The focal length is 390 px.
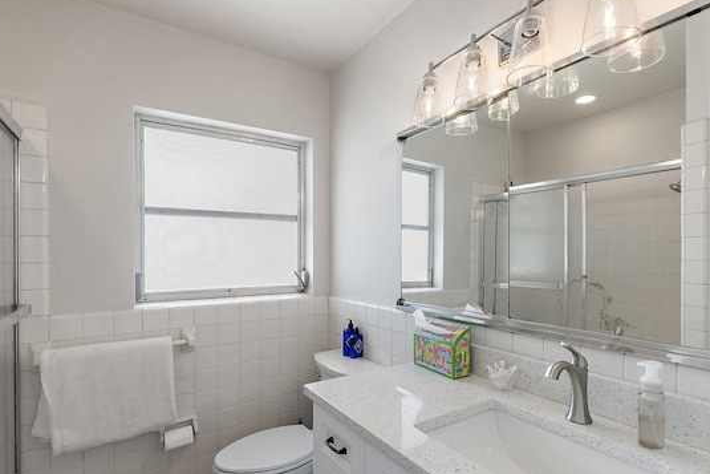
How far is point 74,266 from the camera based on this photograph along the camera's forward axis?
5.80 feet

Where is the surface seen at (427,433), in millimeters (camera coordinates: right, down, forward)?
(197, 526, 1001)

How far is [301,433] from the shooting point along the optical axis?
1.85 m

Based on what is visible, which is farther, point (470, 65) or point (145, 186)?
point (145, 186)

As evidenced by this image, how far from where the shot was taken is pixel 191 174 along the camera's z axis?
2.17m

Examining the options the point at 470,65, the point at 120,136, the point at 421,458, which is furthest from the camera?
the point at 120,136

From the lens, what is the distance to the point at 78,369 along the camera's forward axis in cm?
167

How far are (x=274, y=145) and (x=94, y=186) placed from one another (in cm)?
94

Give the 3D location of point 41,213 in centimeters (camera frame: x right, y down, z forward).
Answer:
(-128, -9, 170)

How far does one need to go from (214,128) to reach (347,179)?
775 millimetres

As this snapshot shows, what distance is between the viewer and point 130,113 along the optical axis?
1.91 m

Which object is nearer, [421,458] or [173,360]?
[421,458]

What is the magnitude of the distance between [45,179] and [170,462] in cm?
139

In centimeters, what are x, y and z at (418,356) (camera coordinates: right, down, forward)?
(25, 47, 148)

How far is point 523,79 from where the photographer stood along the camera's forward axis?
120cm

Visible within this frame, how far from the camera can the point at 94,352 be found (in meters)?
1.70

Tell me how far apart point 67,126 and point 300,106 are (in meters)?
1.11

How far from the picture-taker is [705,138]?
822mm

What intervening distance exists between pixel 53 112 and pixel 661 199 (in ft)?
7.33

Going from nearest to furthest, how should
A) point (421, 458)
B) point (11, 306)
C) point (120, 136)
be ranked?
point (421, 458), point (11, 306), point (120, 136)

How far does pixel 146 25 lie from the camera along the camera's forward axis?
1.96m

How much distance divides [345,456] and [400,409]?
203 mm

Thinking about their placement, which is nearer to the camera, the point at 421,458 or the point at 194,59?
the point at 421,458
